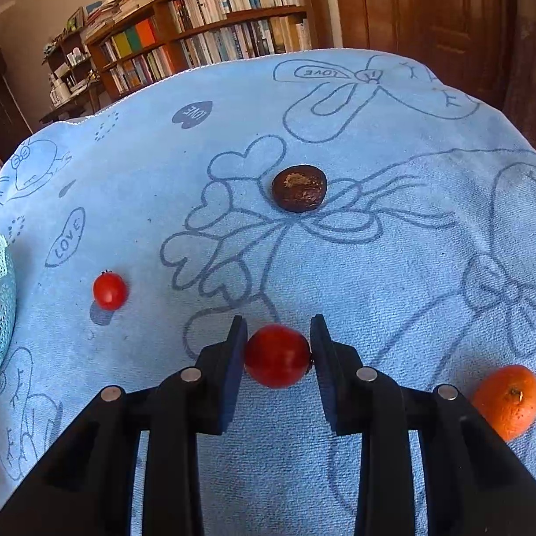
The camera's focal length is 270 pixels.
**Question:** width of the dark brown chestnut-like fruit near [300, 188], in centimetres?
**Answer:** 3.9 centimetres.

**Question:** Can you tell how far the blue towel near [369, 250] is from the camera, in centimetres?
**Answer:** 16.6 centimetres.

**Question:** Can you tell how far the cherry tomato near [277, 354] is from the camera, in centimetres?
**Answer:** 10.0 centimetres.

